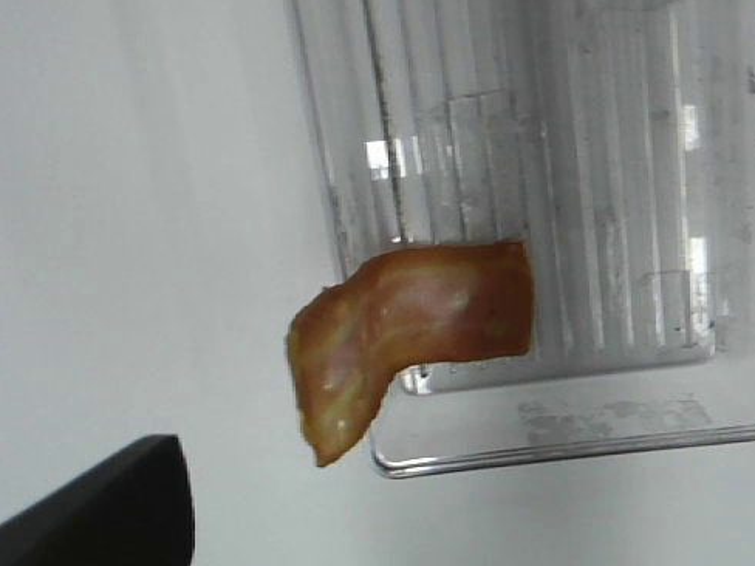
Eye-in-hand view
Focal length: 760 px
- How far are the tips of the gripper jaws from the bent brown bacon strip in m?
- 0.152 m
